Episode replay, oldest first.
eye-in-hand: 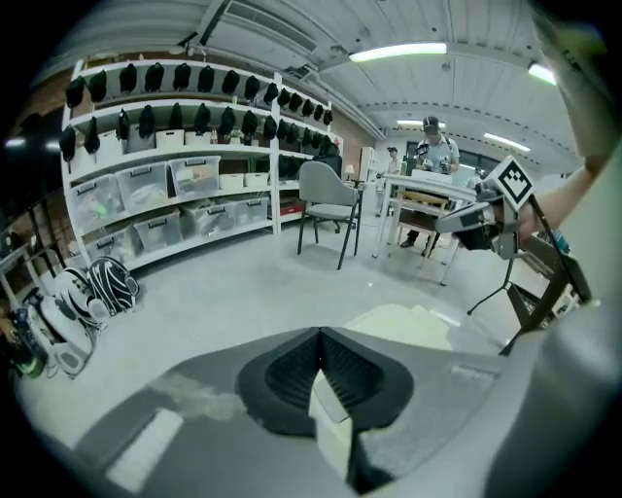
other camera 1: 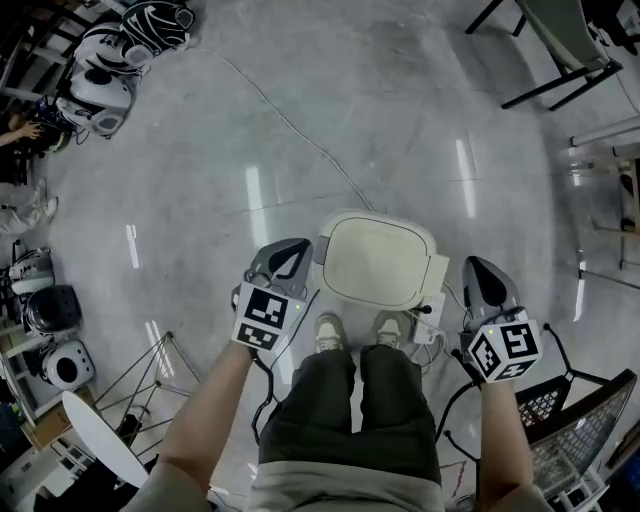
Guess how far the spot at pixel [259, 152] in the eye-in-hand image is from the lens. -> 1279 mm
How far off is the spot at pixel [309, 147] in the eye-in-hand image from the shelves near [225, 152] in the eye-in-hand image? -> 1214 mm
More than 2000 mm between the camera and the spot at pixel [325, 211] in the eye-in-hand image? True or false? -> False
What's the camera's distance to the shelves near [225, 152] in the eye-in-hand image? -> 1102 mm
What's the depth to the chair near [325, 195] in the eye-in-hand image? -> 932 mm
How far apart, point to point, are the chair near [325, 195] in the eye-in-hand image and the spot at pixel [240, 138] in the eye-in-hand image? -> 1142 mm
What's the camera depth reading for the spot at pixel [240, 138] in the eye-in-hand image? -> 1157 mm
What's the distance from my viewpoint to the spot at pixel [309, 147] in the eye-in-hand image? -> 1848 mm
